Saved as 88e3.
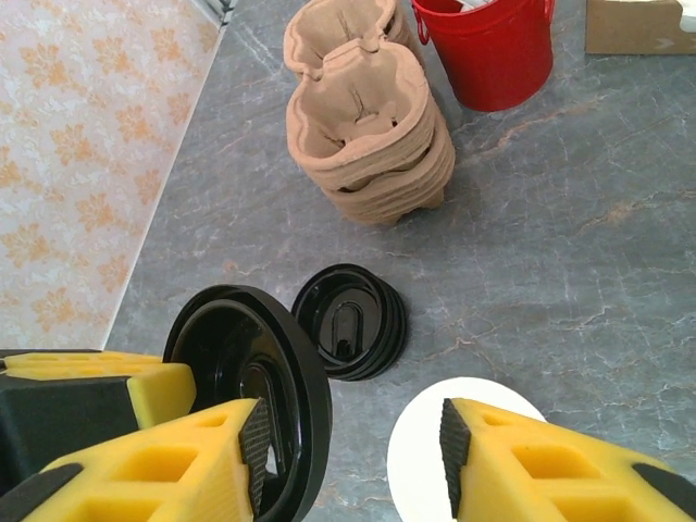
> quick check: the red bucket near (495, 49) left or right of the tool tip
Right.
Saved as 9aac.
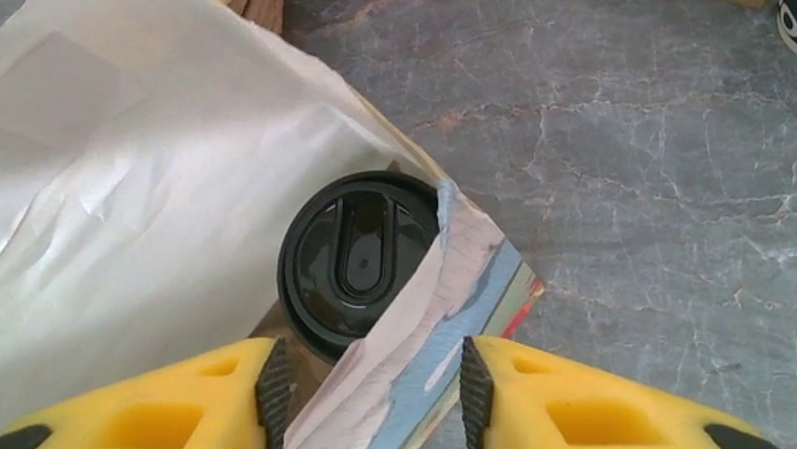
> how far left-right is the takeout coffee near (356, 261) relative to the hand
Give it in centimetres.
Left: 0.7 cm.
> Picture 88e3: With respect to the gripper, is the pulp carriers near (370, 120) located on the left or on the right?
Right.
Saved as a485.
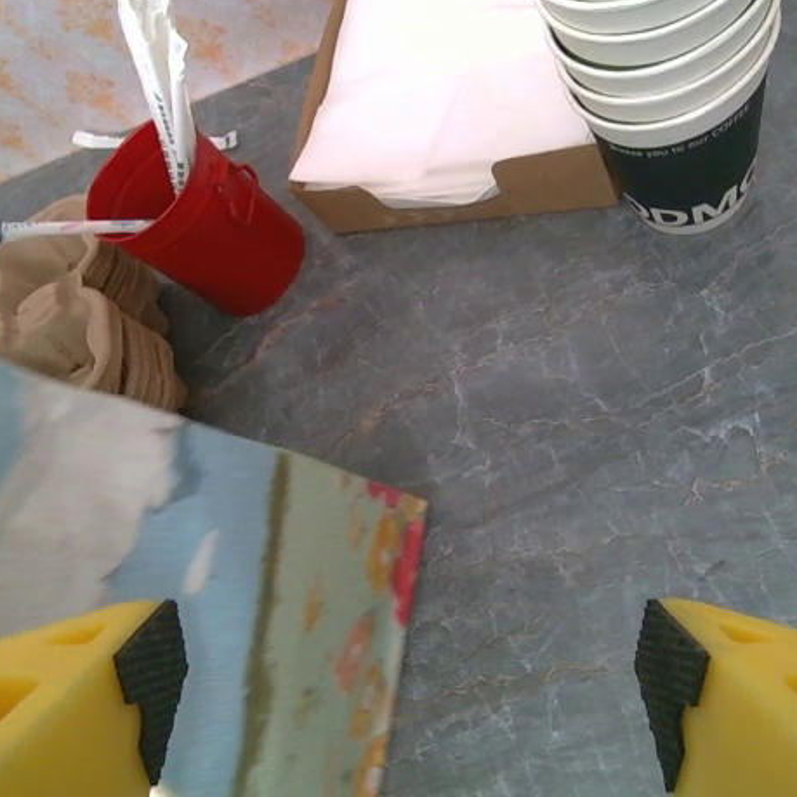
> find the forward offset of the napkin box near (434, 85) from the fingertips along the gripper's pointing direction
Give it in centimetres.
40.9 cm.
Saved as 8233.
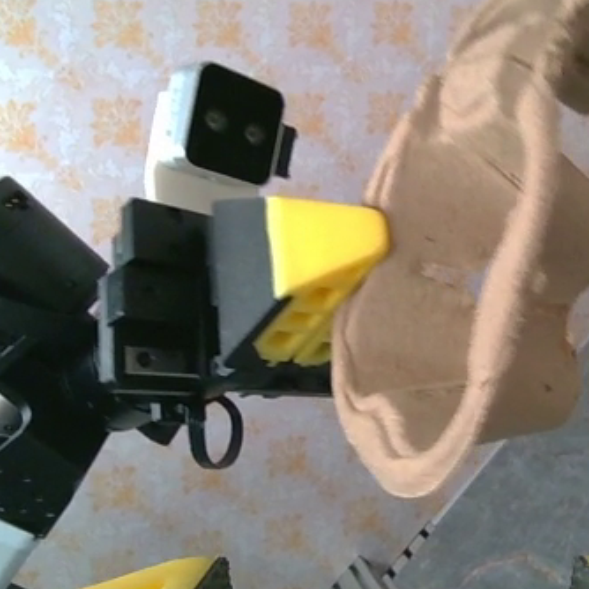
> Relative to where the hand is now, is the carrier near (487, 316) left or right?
Right.
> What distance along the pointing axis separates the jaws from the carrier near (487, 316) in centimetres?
6.2 cm.
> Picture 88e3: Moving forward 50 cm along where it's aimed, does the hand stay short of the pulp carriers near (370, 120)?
No.
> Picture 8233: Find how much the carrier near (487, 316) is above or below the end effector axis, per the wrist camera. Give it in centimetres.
Up: 1.1 cm.
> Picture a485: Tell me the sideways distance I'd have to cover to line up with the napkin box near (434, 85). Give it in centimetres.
Right: 1.8 cm.
